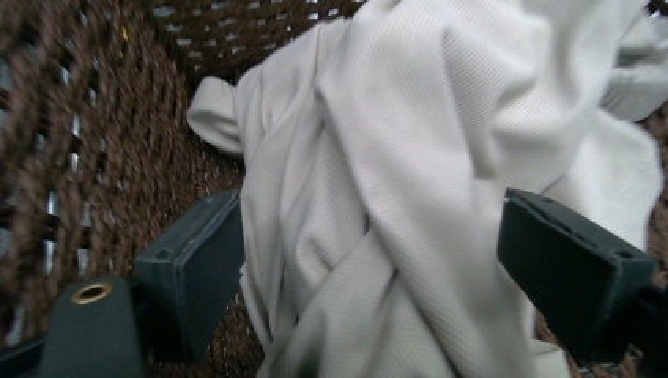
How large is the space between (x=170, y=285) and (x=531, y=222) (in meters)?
0.08

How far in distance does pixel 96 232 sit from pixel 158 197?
3.8cm

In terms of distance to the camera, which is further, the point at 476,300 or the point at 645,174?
the point at 645,174

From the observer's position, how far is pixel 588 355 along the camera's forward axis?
0.213ft

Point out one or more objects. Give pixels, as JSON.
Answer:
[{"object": "cloth", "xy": [410, 158]}]

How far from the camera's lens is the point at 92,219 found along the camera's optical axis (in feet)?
0.31

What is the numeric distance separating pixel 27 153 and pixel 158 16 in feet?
0.33

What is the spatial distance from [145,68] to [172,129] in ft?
0.09

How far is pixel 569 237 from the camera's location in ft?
0.23

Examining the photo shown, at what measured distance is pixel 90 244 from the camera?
0.09 m

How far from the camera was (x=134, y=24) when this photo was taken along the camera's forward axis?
0.449 ft

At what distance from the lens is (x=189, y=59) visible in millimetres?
176

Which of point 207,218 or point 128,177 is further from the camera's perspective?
point 128,177

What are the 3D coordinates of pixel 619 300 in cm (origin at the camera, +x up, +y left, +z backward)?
(-2.0, -5.1, -6.1)

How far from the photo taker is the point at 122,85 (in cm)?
12.1

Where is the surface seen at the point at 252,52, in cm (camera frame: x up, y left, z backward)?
(7.3, 4.4, -18.3)

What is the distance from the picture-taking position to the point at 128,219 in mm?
110
